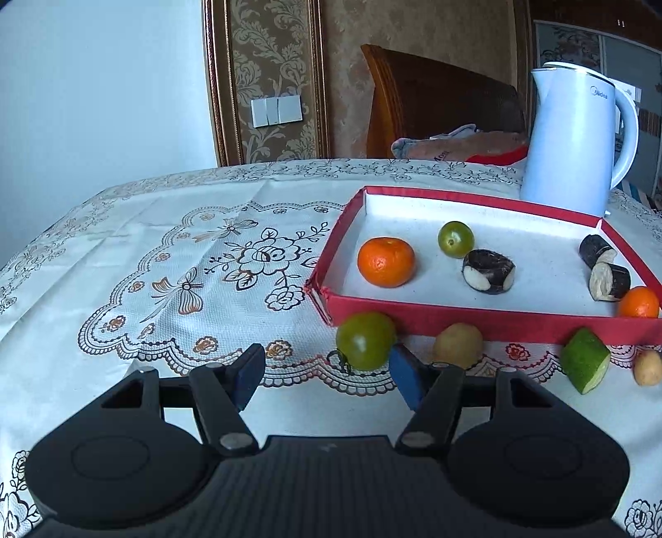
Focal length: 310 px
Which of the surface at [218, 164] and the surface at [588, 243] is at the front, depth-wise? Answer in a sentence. Comparing the surface at [218, 164] and the surface at [588, 243], the smaller distance from the camera belongs to the surface at [588, 243].
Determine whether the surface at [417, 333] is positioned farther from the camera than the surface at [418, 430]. yes
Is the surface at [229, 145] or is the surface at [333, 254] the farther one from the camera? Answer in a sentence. Comparing how far the surface at [229, 145] and the surface at [333, 254] are from the camera, the farther is the surface at [229, 145].
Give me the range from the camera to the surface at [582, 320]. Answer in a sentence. The surface at [582, 320] appears at a camera distance of 14.7 cm.
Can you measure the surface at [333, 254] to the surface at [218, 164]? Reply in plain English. Straight-line distance, the surface at [333, 254] to the surface at [218, 164]: 72.7 cm.
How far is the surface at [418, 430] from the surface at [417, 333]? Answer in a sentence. A string stretched from the surface at [418, 430] to the surface at [417, 333] would measure 12.9 cm.
